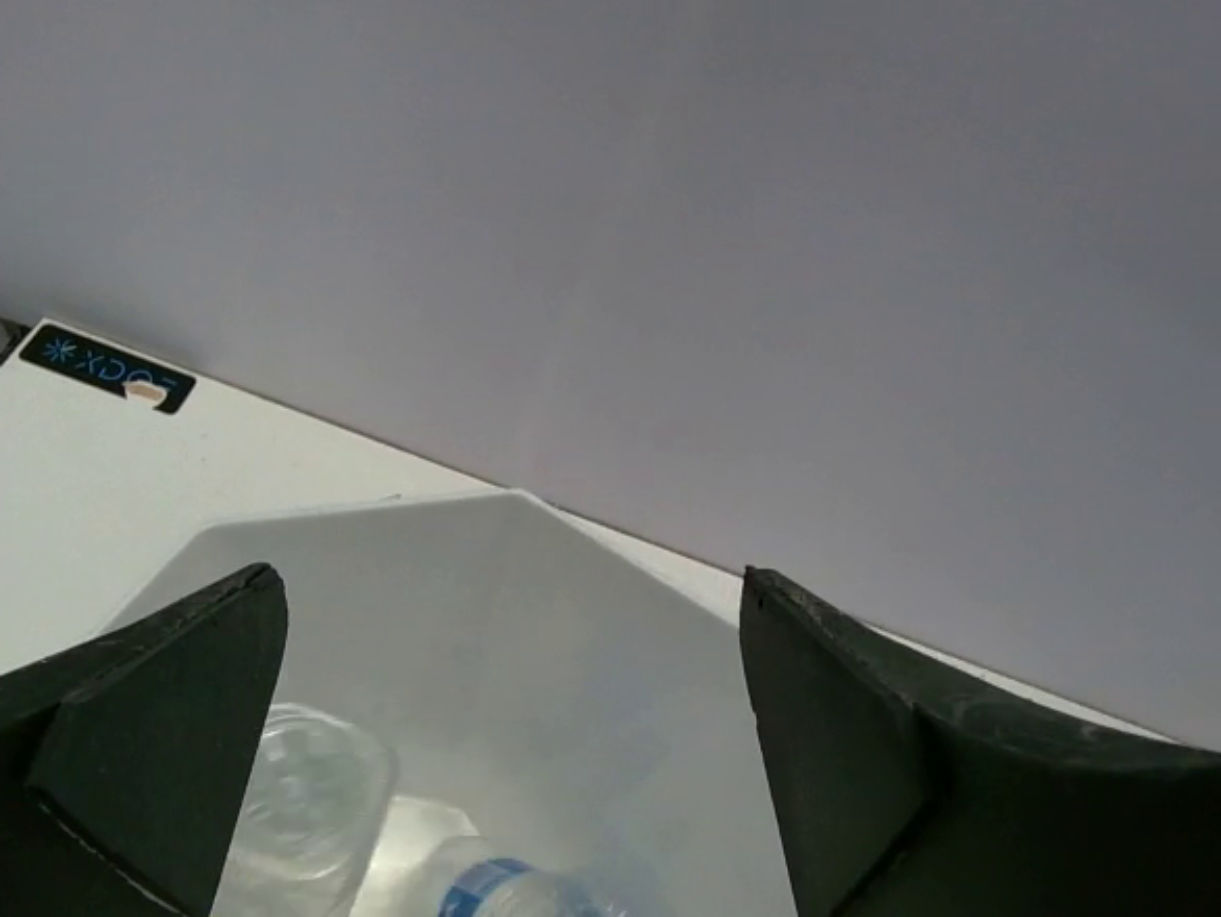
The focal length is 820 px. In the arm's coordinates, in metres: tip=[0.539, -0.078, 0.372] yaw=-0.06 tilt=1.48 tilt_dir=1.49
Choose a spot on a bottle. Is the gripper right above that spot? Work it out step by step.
Bottle: pixel (319, 782)
Going straight down, the gripper lands at: (372, 840)
Gap right in the image ≈ -0.025 m
Gap up in the image ≈ 0.016 m
Image right, in the arm's axes = (cos(yaw), sin(yaw)) = (cos(-0.06), sin(-0.06)) = (0.998, -0.060)
Image up, in the arm's axes = (-sin(yaw), cos(yaw)) = (0.060, 0.998)
Move = gap right × image right + gap up × image up = -0.025 × (0.998, -0.060) + 0.016 × (0.060, 0.998) = (-0.024, 0.017) m
Goal = tip + move = (0.539, -0.078) + (-0.024, 0.017) = (0.515, -0.061) m
Distance to move = √((-0.024)² + 0.017²) = 0.029 m
Lined up (within 0.02 m)? 0.029 ≥ 0.02, so no
